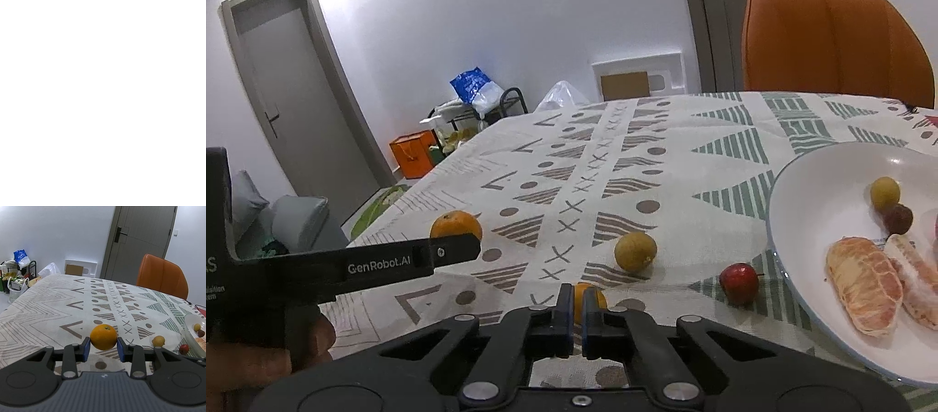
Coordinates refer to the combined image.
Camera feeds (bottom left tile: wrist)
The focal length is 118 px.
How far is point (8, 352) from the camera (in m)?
0.136
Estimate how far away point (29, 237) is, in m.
1.198
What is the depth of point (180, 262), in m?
1.167
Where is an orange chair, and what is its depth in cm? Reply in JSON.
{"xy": [162, 277], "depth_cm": 74.5}
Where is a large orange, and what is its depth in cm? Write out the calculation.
Position in the image: (103, 334)
Endpoints: (99, 349), (108, 324)
Span in the image = √((108 − 99)² + (349 − 324)²) = 27 px
Real span ≈ 3.3 cm
Depth = focal length × real span ÷ span in the image = 118 × 3.3 ÷ 27 = 14.4 cm
